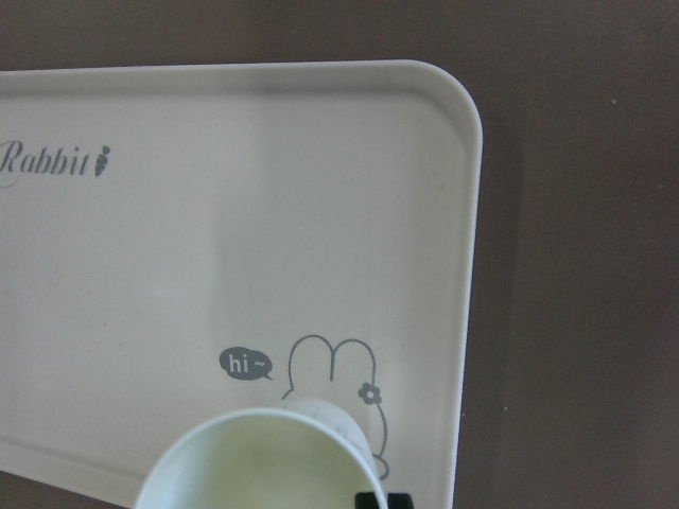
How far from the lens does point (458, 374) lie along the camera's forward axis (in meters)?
0.21

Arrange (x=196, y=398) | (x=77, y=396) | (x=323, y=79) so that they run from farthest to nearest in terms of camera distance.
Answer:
(x=77, y=396), (x=196, y=398), (x=323, y=79)

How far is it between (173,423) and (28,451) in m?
0.10

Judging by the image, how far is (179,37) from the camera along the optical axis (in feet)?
0.81

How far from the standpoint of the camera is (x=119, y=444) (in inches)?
10.37

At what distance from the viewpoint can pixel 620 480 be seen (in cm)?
19.7

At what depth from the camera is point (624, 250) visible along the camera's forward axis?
194mm

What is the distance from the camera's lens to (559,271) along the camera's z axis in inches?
7.91

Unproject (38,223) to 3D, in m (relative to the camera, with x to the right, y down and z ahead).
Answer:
(-0.170, -0.017, 0.276)

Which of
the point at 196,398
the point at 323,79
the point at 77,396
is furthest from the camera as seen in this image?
the point at 77,396

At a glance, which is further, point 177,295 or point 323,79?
point 177,295

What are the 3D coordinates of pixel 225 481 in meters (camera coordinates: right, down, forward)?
(-0.046, 0.091, 0.194)

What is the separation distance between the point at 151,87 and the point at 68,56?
2.37 inches

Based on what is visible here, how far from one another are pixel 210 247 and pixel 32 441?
0.16m

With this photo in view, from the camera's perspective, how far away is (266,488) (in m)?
0.20

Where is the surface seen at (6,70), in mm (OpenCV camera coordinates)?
(-192, -105, 281)

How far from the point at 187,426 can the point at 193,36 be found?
0.20 m

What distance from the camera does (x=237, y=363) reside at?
243 millimetres

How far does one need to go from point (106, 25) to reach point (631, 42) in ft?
0.82

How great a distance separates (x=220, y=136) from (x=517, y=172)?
140 mm

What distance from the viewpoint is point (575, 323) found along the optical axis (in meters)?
0.20

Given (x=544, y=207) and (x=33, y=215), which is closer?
(x=544, y=207)
